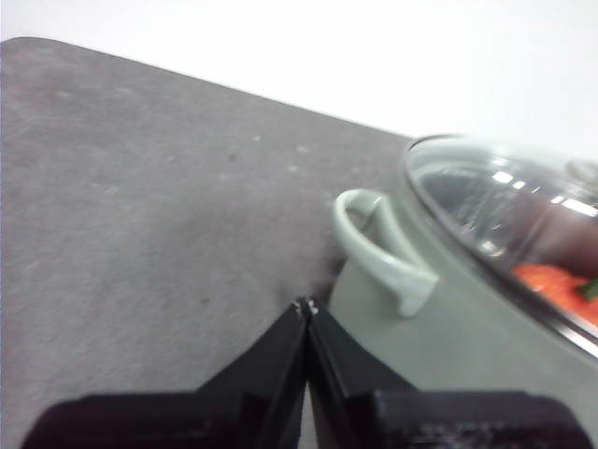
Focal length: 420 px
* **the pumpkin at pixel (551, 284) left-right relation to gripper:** right
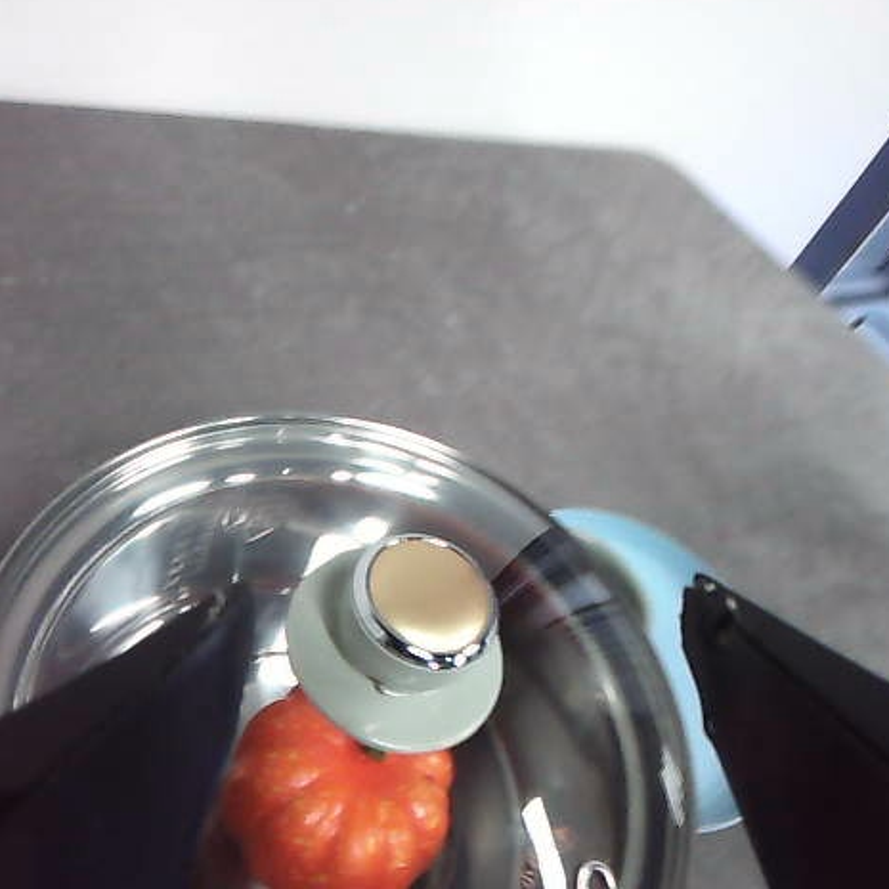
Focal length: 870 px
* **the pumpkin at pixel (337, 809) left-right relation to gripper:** left
